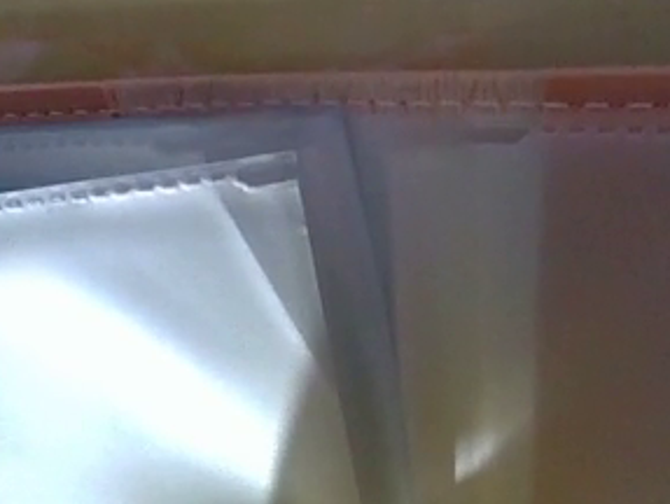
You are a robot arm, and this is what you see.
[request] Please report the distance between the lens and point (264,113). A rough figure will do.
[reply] 9 cm.
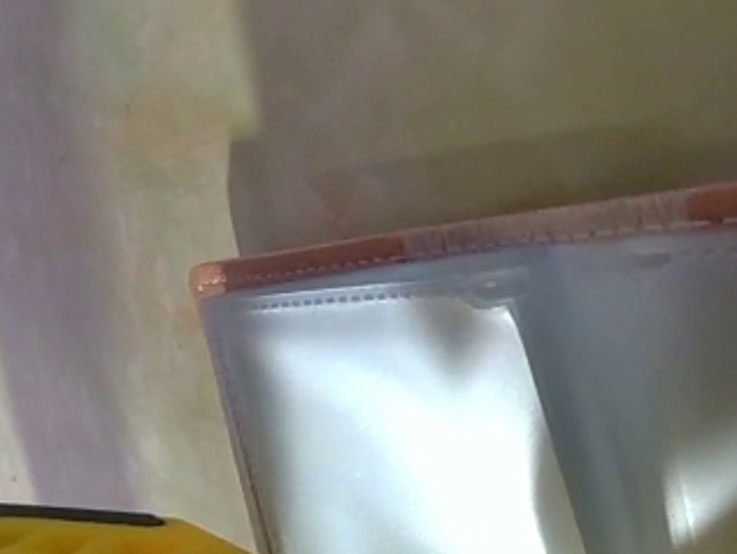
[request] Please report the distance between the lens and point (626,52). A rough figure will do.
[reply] 8 cm.
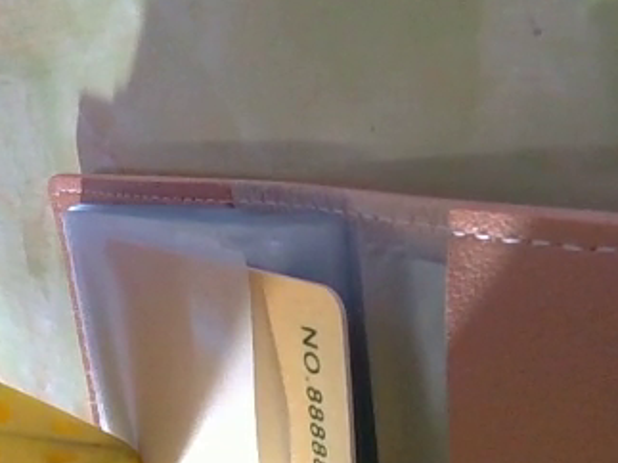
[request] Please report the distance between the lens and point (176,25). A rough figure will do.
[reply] 11 cm.
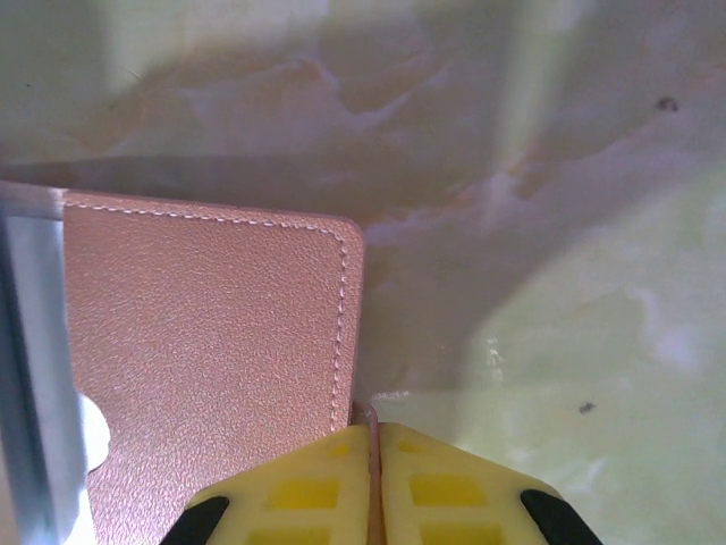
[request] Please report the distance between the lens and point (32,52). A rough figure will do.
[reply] 8 cm.
